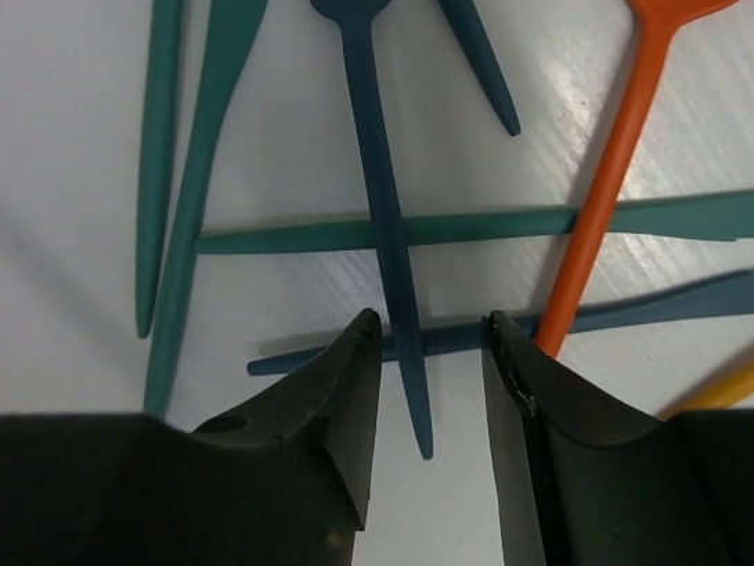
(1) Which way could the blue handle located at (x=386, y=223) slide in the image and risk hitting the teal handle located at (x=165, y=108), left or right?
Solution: left
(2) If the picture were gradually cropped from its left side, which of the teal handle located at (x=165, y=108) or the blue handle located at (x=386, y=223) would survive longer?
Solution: the blue handle
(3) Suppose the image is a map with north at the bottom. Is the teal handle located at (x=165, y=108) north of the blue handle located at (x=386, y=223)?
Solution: no
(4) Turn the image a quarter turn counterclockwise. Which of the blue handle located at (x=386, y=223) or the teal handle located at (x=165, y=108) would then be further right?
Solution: the blue handle
